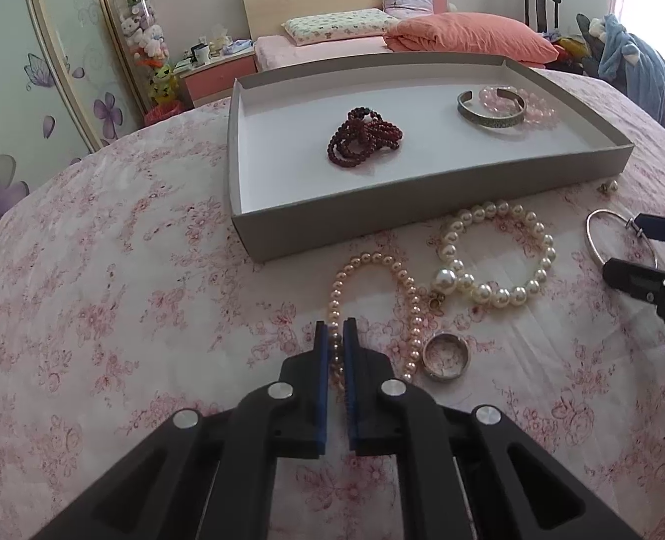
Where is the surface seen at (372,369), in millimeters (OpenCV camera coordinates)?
(12, 31, 92)

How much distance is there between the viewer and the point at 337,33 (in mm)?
1300

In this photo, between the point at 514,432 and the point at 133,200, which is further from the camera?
the point at 133,200

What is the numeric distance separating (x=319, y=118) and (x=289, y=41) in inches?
65.66

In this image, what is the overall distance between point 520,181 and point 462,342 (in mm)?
103

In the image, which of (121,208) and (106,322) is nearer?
(106,322)

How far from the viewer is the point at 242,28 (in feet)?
4.82

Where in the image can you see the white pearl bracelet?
(498,255)

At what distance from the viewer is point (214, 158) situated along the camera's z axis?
0.22 meters

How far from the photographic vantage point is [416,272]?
0.14m

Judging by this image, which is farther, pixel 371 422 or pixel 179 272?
pixel 179 272

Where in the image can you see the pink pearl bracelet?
[377, 300]

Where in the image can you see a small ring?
(446, 357)

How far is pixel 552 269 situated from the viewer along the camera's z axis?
0.441 ft

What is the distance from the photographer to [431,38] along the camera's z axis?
86.7cm

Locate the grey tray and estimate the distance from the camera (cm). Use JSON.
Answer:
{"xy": [387, 223], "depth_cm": 15.2}

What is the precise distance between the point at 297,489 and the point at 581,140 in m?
0.35

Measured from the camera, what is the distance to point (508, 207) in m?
0.15

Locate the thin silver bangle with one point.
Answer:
(596, 243)

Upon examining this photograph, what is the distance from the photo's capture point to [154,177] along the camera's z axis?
0.22 metres

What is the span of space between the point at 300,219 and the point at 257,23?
206.3 cm

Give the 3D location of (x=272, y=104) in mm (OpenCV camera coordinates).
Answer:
(-58, -157, 256)

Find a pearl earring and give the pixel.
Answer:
(608, 186)
